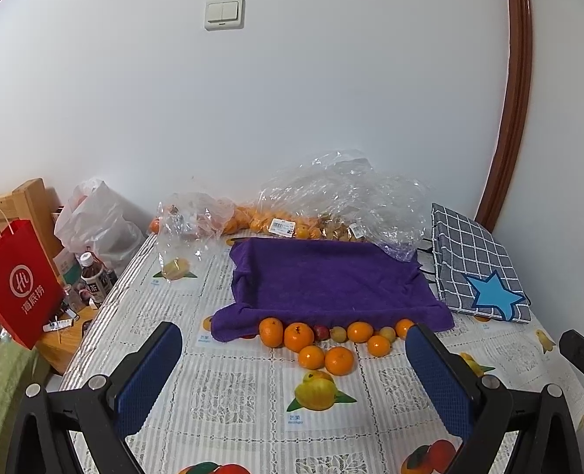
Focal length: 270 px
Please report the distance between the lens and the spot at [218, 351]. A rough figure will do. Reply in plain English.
The depth is 13 in.
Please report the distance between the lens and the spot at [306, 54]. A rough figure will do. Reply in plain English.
The depth is 20 in.
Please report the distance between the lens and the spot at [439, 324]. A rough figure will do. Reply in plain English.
The depth is 15 in.
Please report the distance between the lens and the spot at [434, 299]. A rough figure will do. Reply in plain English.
The depth is 16 in.
